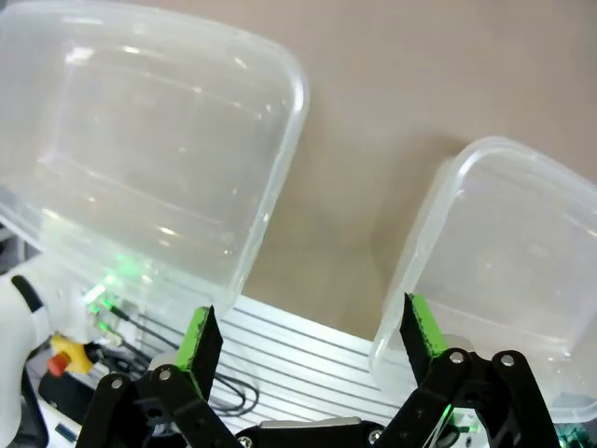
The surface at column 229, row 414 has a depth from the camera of 58 cm.
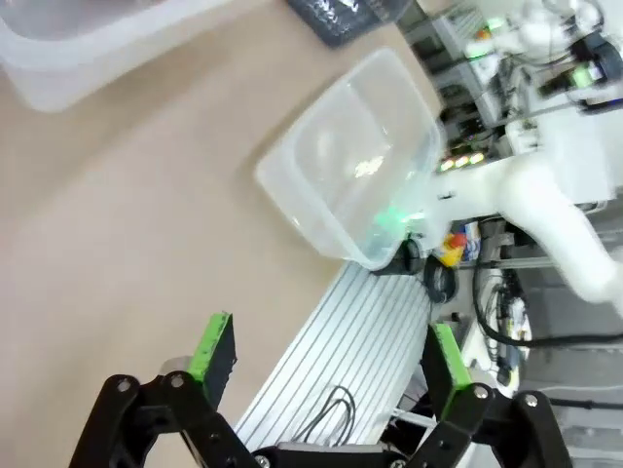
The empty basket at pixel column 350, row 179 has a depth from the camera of 57 cm.
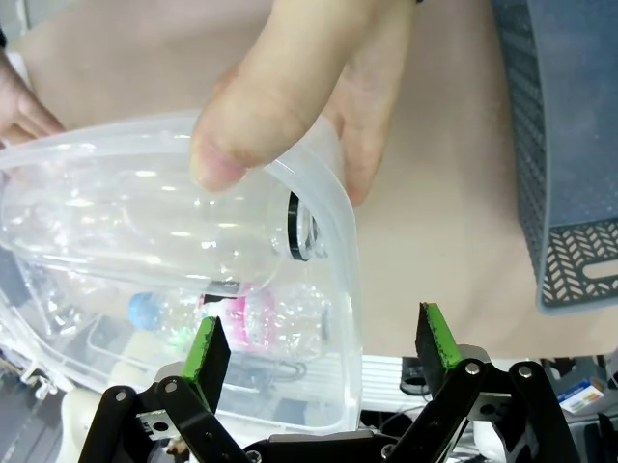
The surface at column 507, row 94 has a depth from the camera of 27 cm.
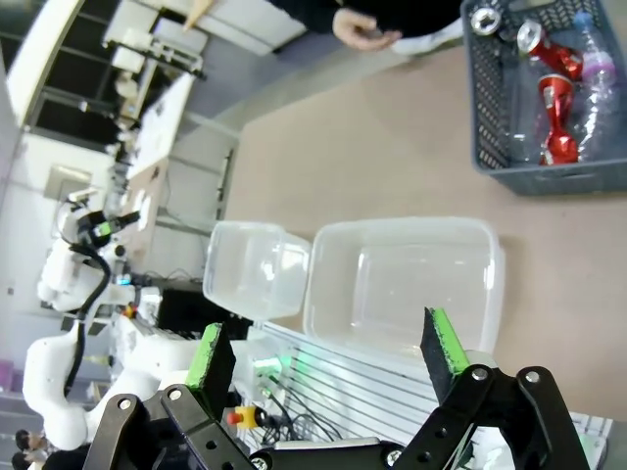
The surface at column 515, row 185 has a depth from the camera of 42 cm.
